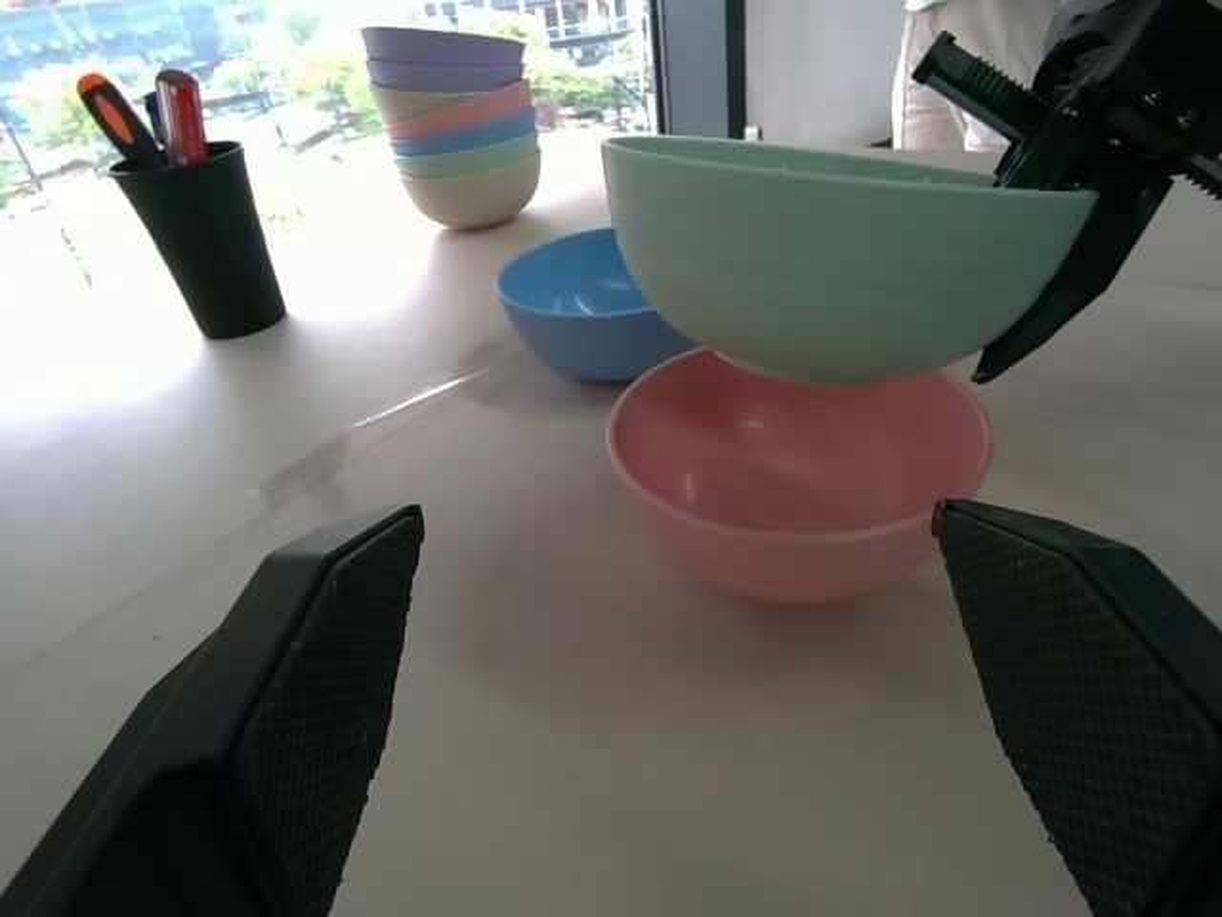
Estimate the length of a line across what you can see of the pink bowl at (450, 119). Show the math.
Physical size: about 11.4 cm
Opposite edges: (393, 139), (529, 93)
Size in the image = sqrt((529 - 393)^2 + (139 - 93)^2) = 144 px
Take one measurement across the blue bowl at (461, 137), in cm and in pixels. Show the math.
Physical size: about 11.5 cm
Opposite edges: (395, 154), (534, 119)
Size in the image = sqrt((534 - 395)^2 + (154 - 119)^2) = 143 px
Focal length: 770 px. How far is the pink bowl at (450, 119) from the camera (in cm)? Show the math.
Distance from the camera = focal length * physical size / size in the image = 770 * 11.4 / 144 = 61.0 cm
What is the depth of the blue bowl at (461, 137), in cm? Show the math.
Distance from the camera = focal length * physical size / size in the image = 770 * 11.5 / 143 = 61.9 cm
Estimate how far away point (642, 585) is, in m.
0.28
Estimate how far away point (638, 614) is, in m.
0.27
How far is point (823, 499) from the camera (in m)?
0.29
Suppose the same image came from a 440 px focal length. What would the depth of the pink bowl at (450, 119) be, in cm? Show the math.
Distance from the camera = focal length * physical size / size in the image = 440 * 11.4 / 144 = 34.8 cm
